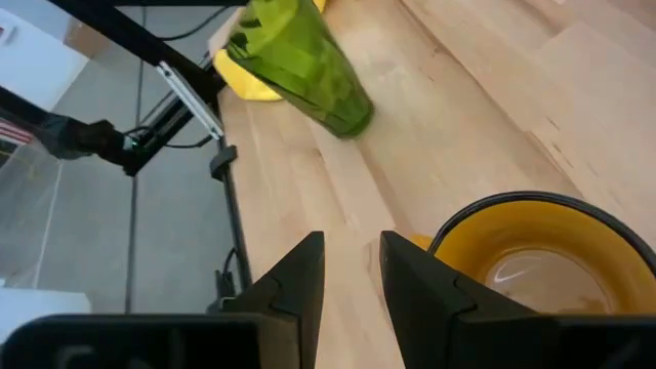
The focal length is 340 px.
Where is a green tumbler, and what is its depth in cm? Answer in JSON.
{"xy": [281, 45], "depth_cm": 28.0}
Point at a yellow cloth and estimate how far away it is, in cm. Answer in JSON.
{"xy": [251, 90], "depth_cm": 53.1}
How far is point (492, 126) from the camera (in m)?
0.31
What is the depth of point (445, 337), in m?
0.06
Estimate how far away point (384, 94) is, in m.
0.39
